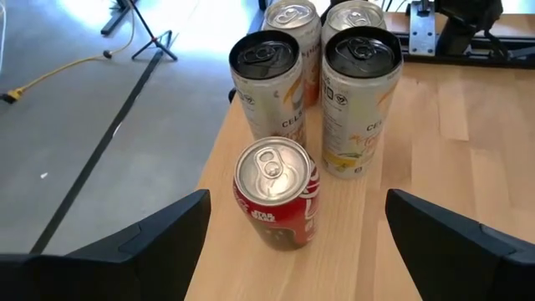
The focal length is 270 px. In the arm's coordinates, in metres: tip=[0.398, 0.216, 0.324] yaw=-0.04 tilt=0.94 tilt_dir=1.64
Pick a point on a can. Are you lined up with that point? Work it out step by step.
Can: pixel (264, 58)
Spot straight below the gripper: (310, 276)
Error right in the image ≈ -0.017 m
Error up in the image ≈ 0.127 m
Image right, in the arm's axes = (cos(yaw), sin(yaw)) = (cos(-0.04), sin(-0.04)) = (0.999, -0.040)
Image up, in the arm's axes = (-sin(yaw), cos(yaw)) = (0.040, 0.999)
Move = error right * image right + error up * image up = -0.017 * (0.999, -0.040) + 0.127 * (0.040, 0.999) = (-0.012, 0.128) m
Goal = tip + move = (0.398, 0.216) + (-0.012, 0.128) = (0.386, 0.344) m
Distance to move = sqrt((-0.012)^2 + 0.128^2) = 0.129 m
Lined up (within 0.02 m)? 0.129 >= 0.02, so no
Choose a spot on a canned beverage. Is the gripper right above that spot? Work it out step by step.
Canned beverage: pixel (276, 186)
Spot straight below the gripper: (310, 276)
Error right in the image ≈ -0.016 m
Error up in the image ≈ 0.037 m
Image right, in the arm's axes = (cos(yaw), sin(yaw)) = (cos(-0.04), sin(-0.04)) = (0.999, -0.040)
Image up, in the arm's axes = (-sin(yaw), cos(yaw)) = (0.040, 0.999)
Move = error right * image right + error up * image up = -0.016 * (0.999, -0.040) + 0.037 * (0.040, 0.999) = (-0.015, 0.038) m
Goal = tip + move = (0.398, 0.216) + (-0.015, 0.038) = (0.383, 0.254) m
Distance to move = sqrt((-0.015)^2 + 0.038^2) = 0.041 m
Lined up (within 0.02 m)? 0.041 >= 0.02, so no
